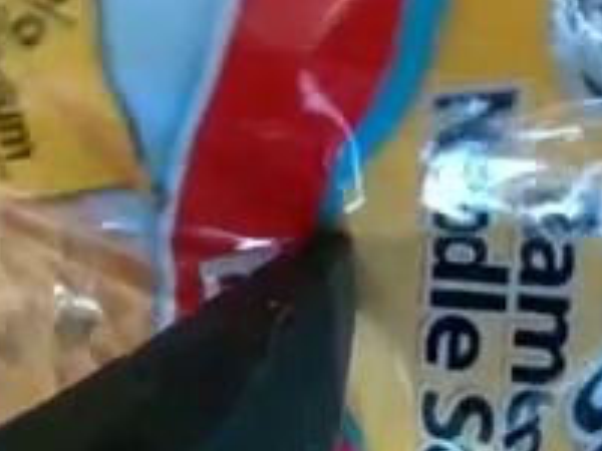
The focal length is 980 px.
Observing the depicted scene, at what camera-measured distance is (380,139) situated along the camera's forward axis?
90 mm

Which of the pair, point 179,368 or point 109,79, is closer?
point 179,368

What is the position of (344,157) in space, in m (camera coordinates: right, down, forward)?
(0.004, -0.006, 0.092)

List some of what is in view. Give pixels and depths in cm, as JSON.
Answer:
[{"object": "yellow noodle packet", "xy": [425, 136], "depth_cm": 8.9}]

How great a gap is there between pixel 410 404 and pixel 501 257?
0.019 metres

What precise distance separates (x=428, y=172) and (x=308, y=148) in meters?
0.011

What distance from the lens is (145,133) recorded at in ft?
0.314

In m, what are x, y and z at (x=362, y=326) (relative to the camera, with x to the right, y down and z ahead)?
(0.006, 0.010, 0.100)

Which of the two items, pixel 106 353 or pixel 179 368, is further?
pixel 106 353

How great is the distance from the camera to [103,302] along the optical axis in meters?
0.105

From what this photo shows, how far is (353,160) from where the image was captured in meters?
0.092

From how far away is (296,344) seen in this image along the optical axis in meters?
0.080

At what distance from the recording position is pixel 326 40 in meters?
0.087

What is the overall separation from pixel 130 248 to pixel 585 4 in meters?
0.050

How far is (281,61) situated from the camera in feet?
0.292

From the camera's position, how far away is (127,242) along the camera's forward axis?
0.102 m
